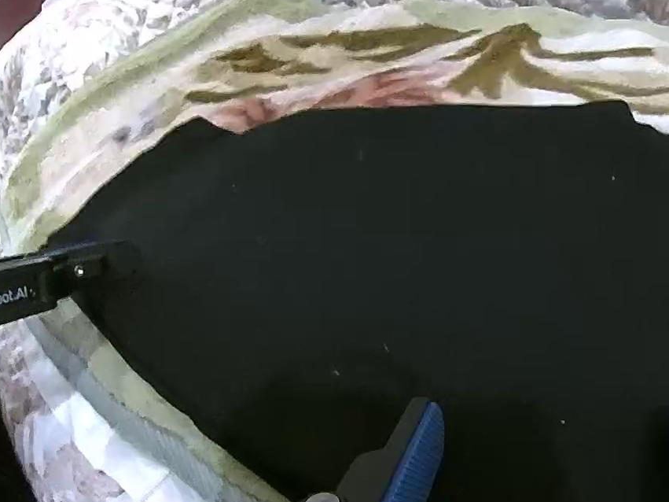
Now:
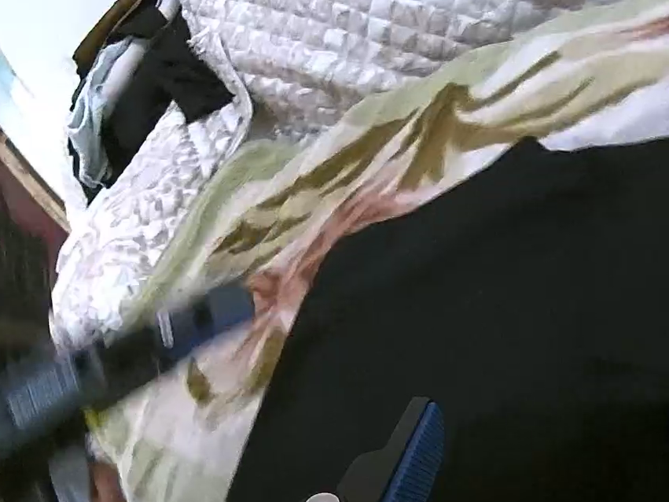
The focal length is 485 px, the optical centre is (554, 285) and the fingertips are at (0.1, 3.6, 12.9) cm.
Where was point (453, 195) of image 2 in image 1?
[521, 115]
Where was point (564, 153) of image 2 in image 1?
[651, 129]
